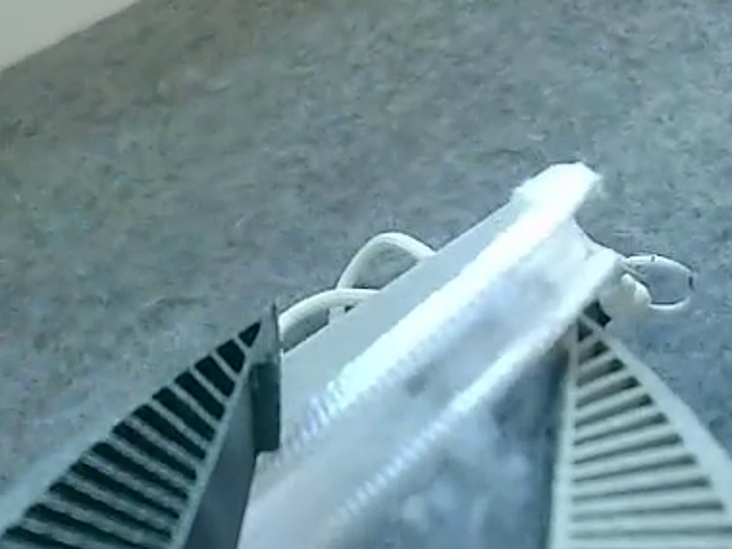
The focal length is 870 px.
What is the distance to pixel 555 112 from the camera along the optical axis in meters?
0.358

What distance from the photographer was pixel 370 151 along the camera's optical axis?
36.6 centimetres

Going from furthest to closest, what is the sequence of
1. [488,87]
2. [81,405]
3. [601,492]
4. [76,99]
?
[76,99], [488,87], [81,405], [601,492]

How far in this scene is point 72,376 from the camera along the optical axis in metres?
0.318

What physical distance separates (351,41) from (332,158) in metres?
0.086

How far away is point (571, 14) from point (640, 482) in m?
0.341

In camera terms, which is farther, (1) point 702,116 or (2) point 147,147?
(2) point 147,147

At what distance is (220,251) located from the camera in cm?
34.6

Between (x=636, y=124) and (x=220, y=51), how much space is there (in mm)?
213

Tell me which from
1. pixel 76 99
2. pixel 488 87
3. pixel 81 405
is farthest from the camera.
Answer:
pixel 76 99

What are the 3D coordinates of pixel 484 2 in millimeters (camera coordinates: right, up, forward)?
(58, 132, 420)

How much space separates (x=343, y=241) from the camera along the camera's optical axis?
33.6 cm

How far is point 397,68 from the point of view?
400 mm

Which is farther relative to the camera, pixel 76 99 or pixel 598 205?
pixel 76 99

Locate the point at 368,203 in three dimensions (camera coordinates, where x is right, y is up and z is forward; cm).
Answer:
(0.1, 2.8, 34.6)

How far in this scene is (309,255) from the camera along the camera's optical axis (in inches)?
13.16

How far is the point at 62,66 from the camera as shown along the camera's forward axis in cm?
46.7

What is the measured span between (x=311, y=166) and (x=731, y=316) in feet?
0.563

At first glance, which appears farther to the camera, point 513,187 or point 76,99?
point 76,99

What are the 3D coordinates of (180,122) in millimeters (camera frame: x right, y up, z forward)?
(-89, 73, 408)

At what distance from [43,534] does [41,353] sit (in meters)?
0.255

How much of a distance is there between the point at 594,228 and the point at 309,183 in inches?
4.56

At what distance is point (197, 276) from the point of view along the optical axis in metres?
0.339
